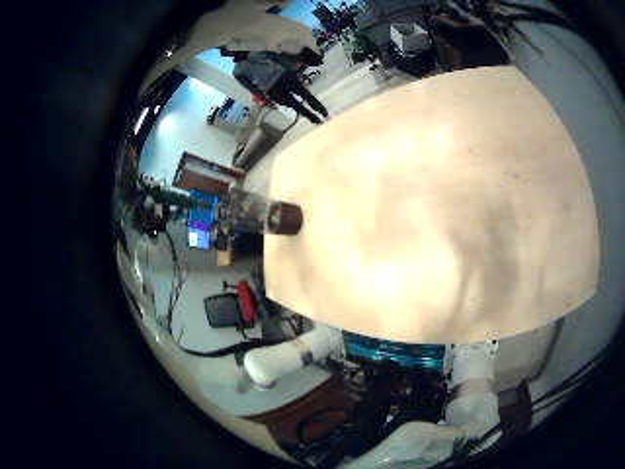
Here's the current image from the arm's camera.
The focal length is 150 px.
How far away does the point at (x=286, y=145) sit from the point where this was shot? 224.9cm, roughly.
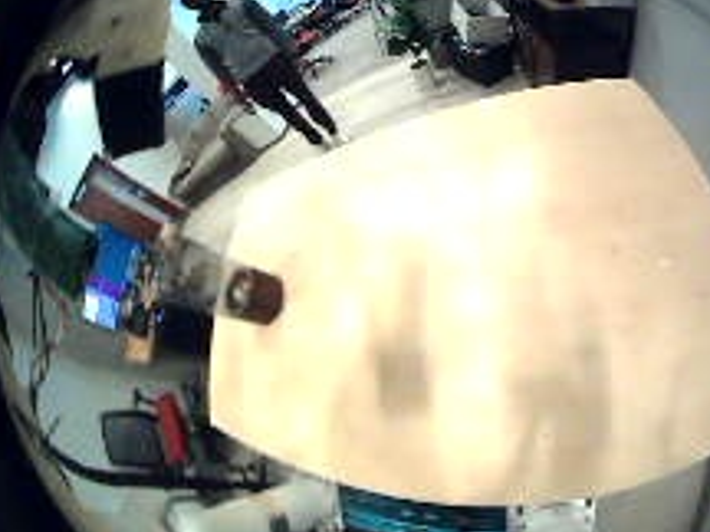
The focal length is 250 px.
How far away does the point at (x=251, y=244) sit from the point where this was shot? 73.8cm, roughly.
